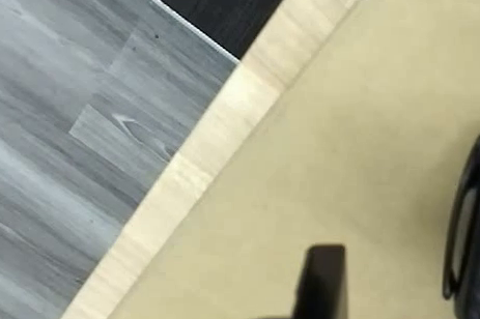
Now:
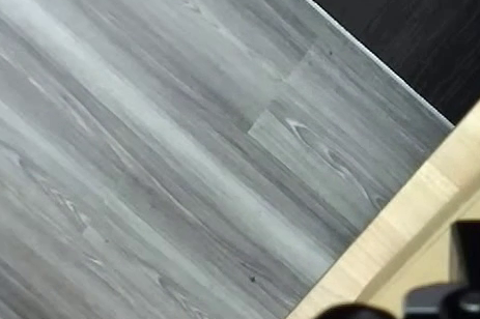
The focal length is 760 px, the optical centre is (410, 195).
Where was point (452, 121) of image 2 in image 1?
hidden
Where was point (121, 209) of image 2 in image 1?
out of view
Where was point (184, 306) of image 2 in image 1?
out of view
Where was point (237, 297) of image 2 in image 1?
out of view
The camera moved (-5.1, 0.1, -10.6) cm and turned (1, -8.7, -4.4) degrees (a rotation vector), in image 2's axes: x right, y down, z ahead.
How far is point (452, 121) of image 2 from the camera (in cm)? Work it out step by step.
Match in image 1: hidden, so can't triangulate
Depth ~ 130.4 cm
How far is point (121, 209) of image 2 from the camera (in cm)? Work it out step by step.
Match in image 1: out of view, so can't triangulate
Depth ~ 152.6 cm
